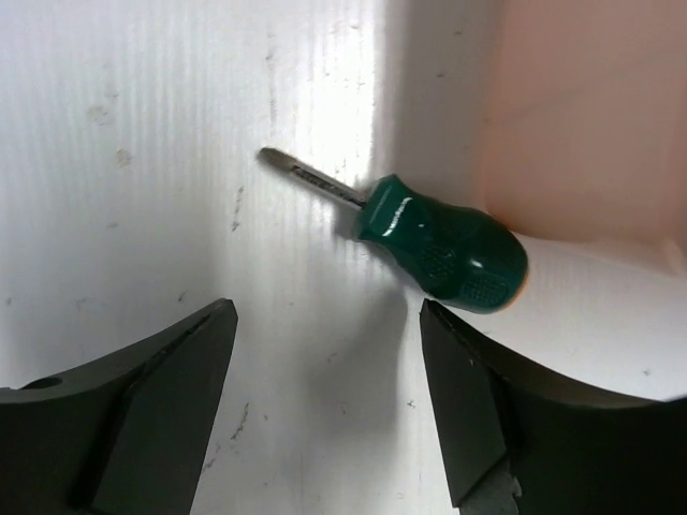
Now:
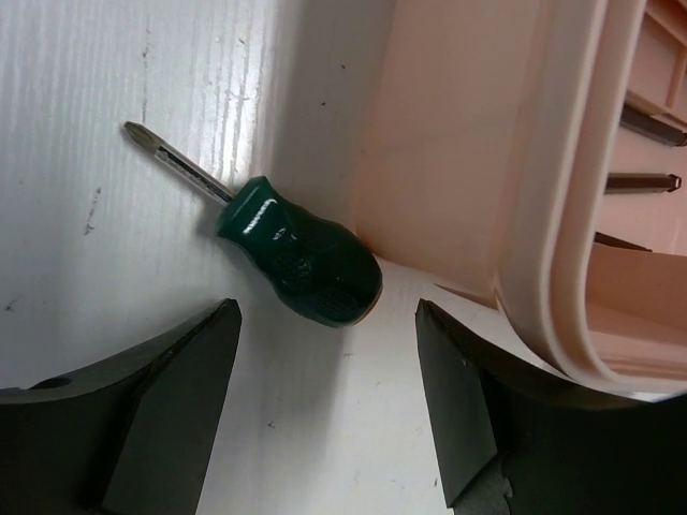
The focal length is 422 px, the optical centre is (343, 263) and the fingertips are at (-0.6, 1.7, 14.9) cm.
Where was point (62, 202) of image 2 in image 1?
[211, 202]
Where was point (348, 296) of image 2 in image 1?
[494, 281]
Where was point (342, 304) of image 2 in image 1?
[490, 289]
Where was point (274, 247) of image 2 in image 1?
[416, 242]
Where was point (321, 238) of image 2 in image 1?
[460, 226]
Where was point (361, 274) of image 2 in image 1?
[505, 256]
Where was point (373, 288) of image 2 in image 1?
[519, 269]
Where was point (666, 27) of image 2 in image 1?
out of view
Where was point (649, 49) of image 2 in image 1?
out of view
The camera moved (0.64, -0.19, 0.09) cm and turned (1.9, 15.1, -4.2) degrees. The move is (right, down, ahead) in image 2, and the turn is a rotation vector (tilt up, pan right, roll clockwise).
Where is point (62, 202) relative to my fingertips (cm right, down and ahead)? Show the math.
Same point in image 1: (211, 202)
Lens distortion: small, but the shift is too small to rely on once the turn is undone
Depth: about 12.7 cm
Right of the camera: about -8.6 cm
Down from the camera: about -1.9 cm
From the fingertips = (right, down, depth) - fingertips = (-8.6, -1.9, 12.7) - (-0.6, 1.7, 14.9) = (-8.0, -3.6, -2.2) cm
Between the fingers? no
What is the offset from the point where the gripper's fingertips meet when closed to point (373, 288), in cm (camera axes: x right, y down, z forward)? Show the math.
Same point in image 1: (519, 269)
Lens distortion: too large to triangulate
Depth: about 14.4 cm
Right of the camera = (x - centre x) * depth / focal length = (373 - 343) * 14.4 / 422 = 1.0 cm
Down from the camera = (y - centre y) * depth / focal length = (288 - 263) * 14.4 / 422 = 0.9 cm
From the fingertips = (right, down, depth) - fingertips = (1.0, 0.9, 14.4) - (-0.6, 1.7, 14.9) = (1.6, -0.8, -0.5) cm
Between the fingers? yes
